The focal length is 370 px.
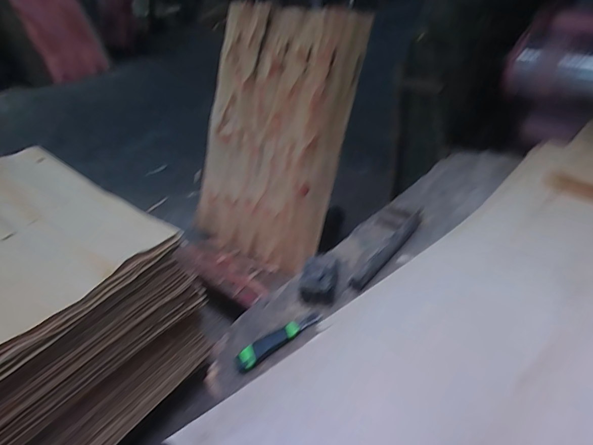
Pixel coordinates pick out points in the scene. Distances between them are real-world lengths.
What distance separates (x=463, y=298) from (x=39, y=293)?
1565mm

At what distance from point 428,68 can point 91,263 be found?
4.935 ft

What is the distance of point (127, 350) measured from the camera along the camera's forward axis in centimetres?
111.8

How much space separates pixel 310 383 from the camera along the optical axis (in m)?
0.483

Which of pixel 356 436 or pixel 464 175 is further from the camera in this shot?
pixel 464 175

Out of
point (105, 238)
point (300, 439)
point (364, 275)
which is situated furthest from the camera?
point (105, 238)

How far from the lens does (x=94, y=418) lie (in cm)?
110.5

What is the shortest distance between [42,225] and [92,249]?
23.8 cm

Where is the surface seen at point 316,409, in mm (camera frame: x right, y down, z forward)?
(24, 231, 455)

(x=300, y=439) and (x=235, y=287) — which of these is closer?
(x=300, y=439)

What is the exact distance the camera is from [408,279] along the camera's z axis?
2.264ft

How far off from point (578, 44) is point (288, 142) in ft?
3.730

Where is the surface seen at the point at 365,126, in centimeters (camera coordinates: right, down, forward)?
(41.8, -58.3, 223.9)

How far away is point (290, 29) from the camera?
5.662 feet

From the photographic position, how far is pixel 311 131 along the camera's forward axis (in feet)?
5.694

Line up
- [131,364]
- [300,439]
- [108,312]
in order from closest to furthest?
[300,439], [108,312], [131,364]

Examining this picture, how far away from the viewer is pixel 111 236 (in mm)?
1565

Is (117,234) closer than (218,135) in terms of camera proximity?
Yes

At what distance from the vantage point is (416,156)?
1.359 m

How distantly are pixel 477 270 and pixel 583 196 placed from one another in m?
0.418

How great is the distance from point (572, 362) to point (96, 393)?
3.838ft

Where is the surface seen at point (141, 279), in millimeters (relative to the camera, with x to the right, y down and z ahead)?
(-456, 167, 1087)

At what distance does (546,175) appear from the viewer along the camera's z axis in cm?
98.8
